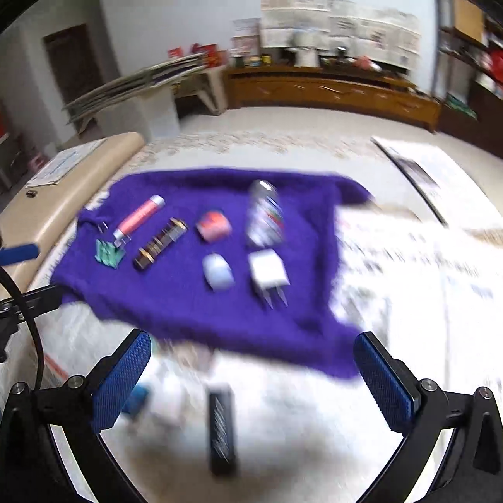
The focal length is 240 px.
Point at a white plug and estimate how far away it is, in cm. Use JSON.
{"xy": [267, 271], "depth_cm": 20.9}
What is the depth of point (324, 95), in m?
1.499
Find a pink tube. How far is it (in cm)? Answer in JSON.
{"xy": [140, 219], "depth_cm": 30.6}
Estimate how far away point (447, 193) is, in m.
0.289
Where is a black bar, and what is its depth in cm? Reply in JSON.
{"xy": [223, 430], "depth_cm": 15.0}
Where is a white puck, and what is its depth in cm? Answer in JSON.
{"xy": [217, 273], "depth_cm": 22.2}
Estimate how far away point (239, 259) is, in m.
0.253
